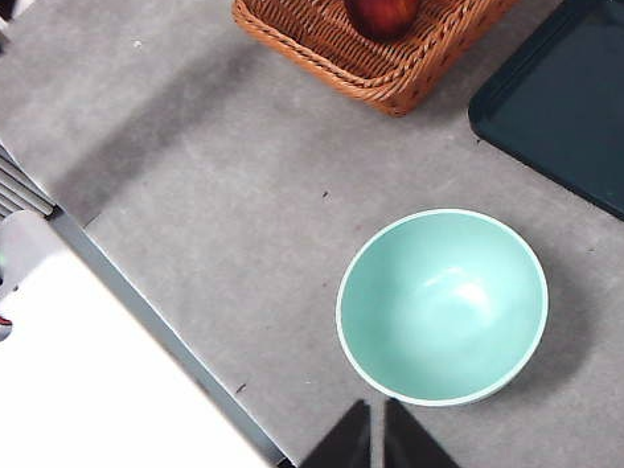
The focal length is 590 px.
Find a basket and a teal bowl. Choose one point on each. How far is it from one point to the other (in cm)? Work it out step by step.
Basket: pixel (291, 7), depth ≈ 51.7 cm
Teal bowl: pixel (444, 294), depth ≈ 39.0 cm
Gap in the image plane ≈ 27.1 cm
Depth gap = 51.7 − 39.0 = 12.7 cm
Distance = √(gap in the image plane² + depth gap²) = √(27.1² + 12.7²) = 29.9 cm
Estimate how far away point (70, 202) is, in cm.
53.1
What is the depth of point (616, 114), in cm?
41.7
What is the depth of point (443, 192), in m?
0.433
